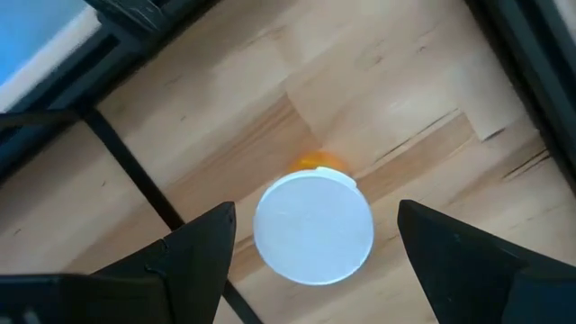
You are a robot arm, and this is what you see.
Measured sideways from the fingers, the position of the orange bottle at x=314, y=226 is 2 mm left.
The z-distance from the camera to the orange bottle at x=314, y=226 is 109 mm.
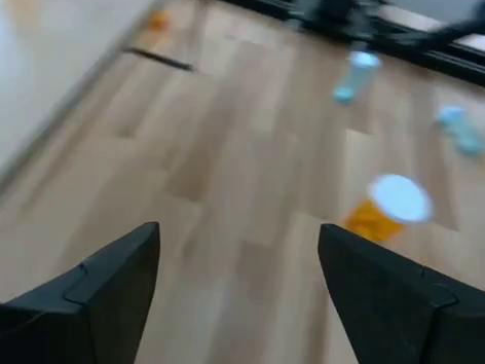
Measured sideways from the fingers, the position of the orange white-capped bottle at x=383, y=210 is 124 mm right.
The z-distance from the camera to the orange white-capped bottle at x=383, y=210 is 266 mm.
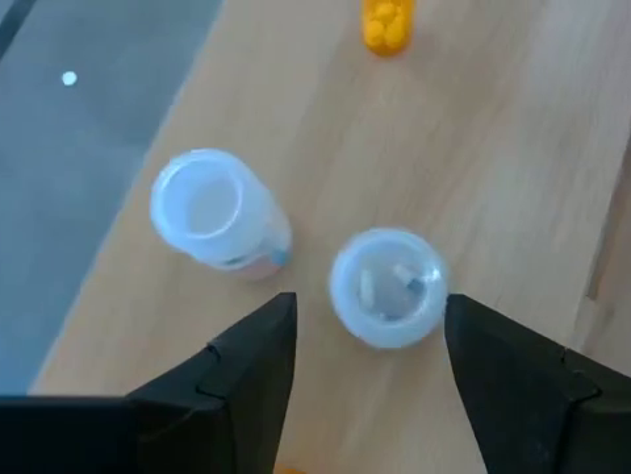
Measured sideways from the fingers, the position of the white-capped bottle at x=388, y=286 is 8 mm right.
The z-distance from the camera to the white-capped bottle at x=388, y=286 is 169 mm.
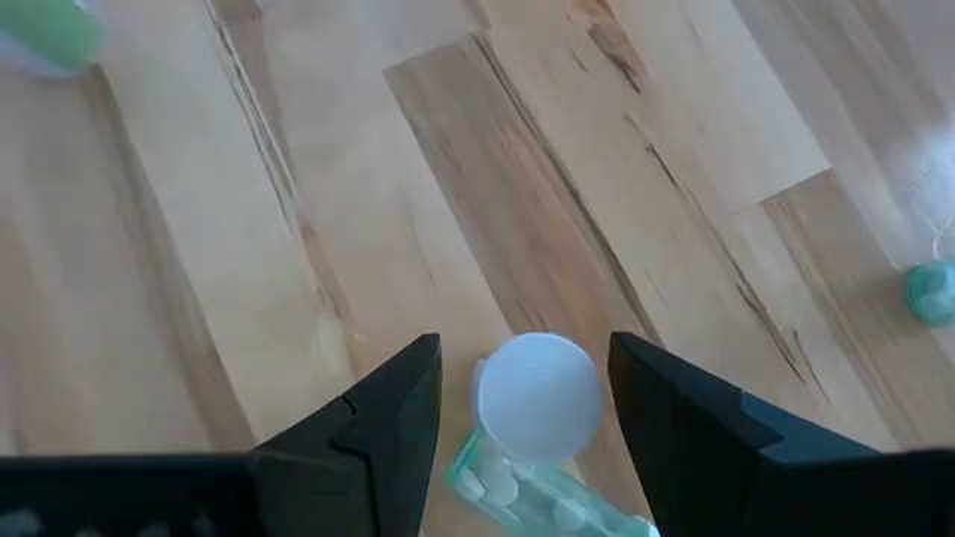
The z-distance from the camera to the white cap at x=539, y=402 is 103 mm.
